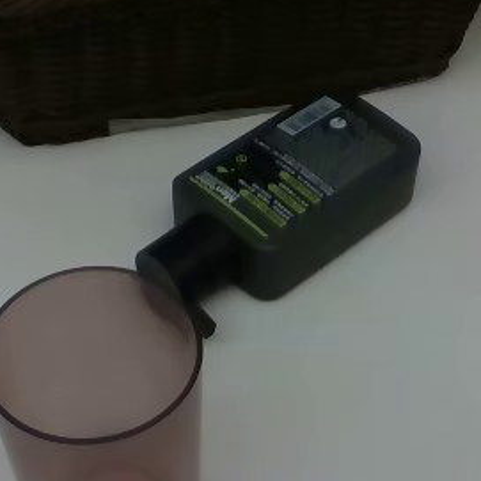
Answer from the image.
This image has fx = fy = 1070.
In the real world, how wide is the dark green-black bottle? [cm]
6.8
Say the depth of the dark brown woven wicker basket. [cm]
50.2
depth of the dark green-black bottle
[cm]
45.9
